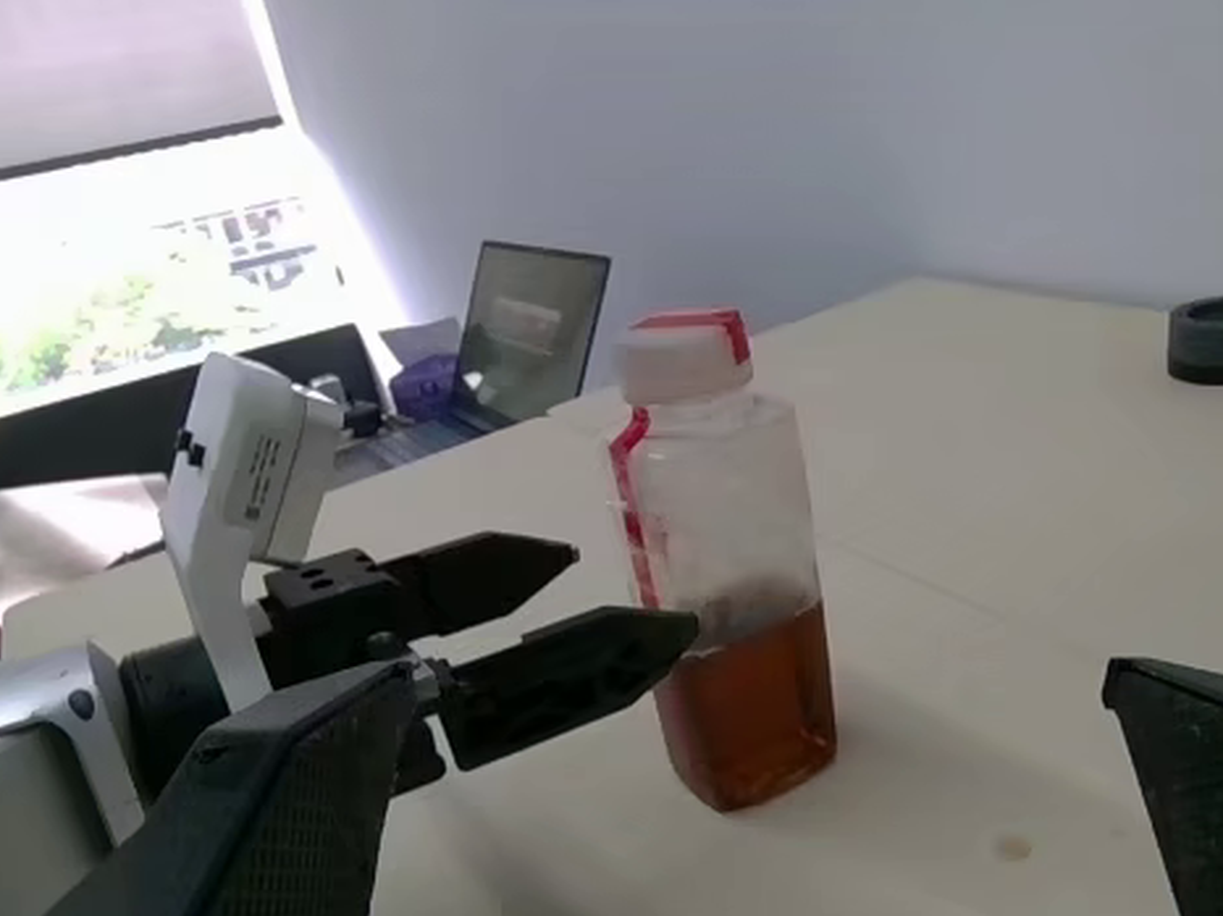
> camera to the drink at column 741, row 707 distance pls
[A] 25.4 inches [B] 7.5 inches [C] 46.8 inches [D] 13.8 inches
[D]
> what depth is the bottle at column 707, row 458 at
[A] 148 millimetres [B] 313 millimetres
[B]
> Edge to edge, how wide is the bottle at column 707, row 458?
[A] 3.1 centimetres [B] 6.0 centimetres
[B]
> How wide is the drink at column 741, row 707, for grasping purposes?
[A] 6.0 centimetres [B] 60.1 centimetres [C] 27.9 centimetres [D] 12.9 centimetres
[A]
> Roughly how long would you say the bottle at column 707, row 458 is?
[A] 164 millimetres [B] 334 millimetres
[A]
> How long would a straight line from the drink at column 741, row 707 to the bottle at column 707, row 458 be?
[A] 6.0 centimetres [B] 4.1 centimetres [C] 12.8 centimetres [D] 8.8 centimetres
[D]
